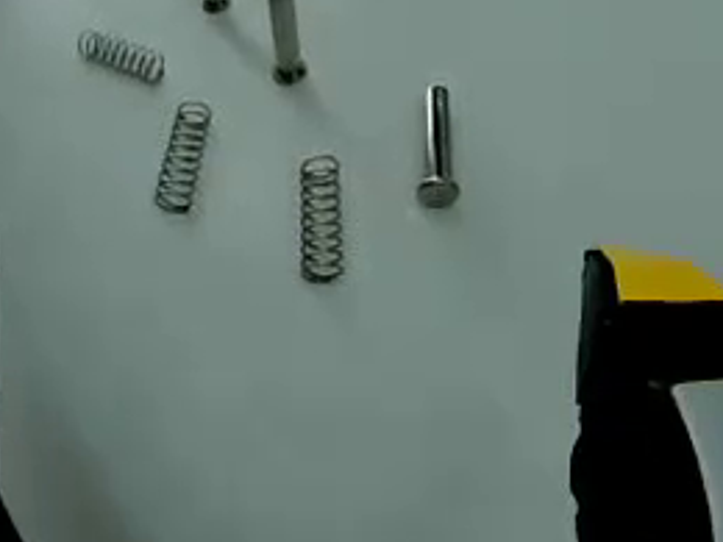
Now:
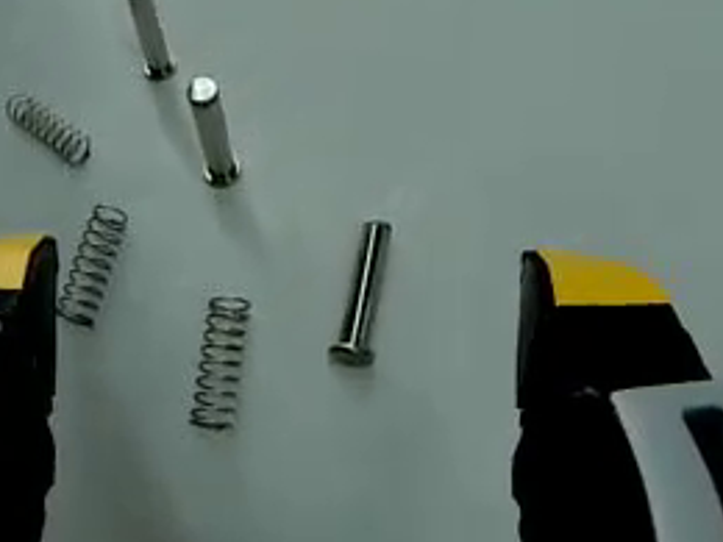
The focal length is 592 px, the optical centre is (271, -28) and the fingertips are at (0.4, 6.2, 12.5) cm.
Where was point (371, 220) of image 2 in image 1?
[429, 85]
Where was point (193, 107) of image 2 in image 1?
out of view
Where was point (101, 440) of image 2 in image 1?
[213, 303]
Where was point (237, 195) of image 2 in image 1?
[306, 89]
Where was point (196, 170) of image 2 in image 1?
[264, 75]
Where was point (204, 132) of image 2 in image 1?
[278, 28]
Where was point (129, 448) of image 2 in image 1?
[242, 307]
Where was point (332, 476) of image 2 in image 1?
[441, 303]
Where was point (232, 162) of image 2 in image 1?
[300, 60]
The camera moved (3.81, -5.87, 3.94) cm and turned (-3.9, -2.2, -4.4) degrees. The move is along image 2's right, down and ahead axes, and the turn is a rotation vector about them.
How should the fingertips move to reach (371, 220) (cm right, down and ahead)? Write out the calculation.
Match in image 1: (429, 85)
Lens distortion: too large to triangulate
Depth ~ 22.7 cm
Right of the camera ~ 4.1 cm
Down from the camera ~ 10.2 cm
From the fingertips = (right, down, depth) - fingertips = (4.1, 10.2, 22.7) - (0.4, 6.2, 12.5) = (3.7, 4.0, 10.2) cm
Between the fingers? no
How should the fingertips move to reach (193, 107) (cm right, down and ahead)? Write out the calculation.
Match in image 1: out of view, so can't triangulate
Depth ~ 21.4 cm
Right of the camera = (x - centre x) * depth / focal length = (193 - 271) * 21.4 / 592 = -2.8 cm
Down from the camera = (y - centre y) * depth / focal length = (107 - (-28)) * 21.4 / 592 = 4.9 cm
From the fingertips = (right, down, depth) - fingertips = (-2.8, 4.9, 21.4) - (0.4, 6.2, 12.5) = (-3.2, -1.3, 8.9) cm
Between the fingers? no
